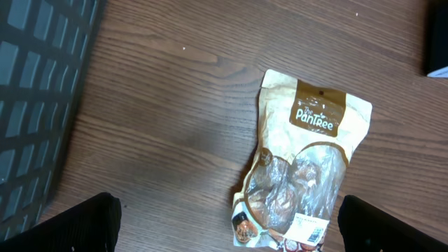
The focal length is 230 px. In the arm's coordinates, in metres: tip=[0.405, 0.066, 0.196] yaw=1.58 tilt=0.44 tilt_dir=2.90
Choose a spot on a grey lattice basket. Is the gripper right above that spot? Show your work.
Grey lattice basket: pixel (49, 27)
Spot straight below the gripper: (205, 147)
Gap right in the image ~ -0.125 m
Gap up in the image ~ 0.106 m
Image right, in the arm's axes = (cos(yaw), sin(yaw)) = (cos(1.58), sin(1.58)) = (-0.009, 1.000)
Image up, in the arm's axes = (-sin(yaw), cos(yaw)) = (-1.000, -0.009)
Move = gap right * image right + gap up * image up = -0.125 * (-0.009, 1.000) + 0.106 * (-1.000, -0.009) = (-0.105, -0.126) m
Goal = tip + move = (0.405, 0.066) + (-0.105, -0.126) = (0.300, -0.060) m
Length of the move = sqrt((-0.105)**2 + (-0.126)**2) = 0.164 m
Lined up (within 0.02 m)? 0.164 >= 0.02, so no
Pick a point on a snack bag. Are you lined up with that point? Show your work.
Snack bag: pixel (315, 118)
Spot straight below the gripper: (205, 147)
Gap right in the image ~ 0.137 m
Gap up in the image ~ 0.038 m
Image right, in the arm's axes = (cos(yaw), sin(yaw)) = (cos(1.58), sin(1.58)) = (-0.009, 1.000)
Image up, in the arm's axes = (-sin(yaw), cos(yaw)) = (-1.000, -0.009)
Move = gap right * image right + gap up * image up = 0.137 * (-0.009, 1.000) + 0.038 * (-1.000, -0.009) = (-0.039, 0.137) m
Goal = tip + move = (0.405, 0.066) + (-0.039, 0.137) = (0.366, 0.203) m
Length of the move = sqrt((-0.039)**2 + 0.137**2) = 0.142 m
Lined up (within 0.02 m)? 0.142 >= 0.02, so no
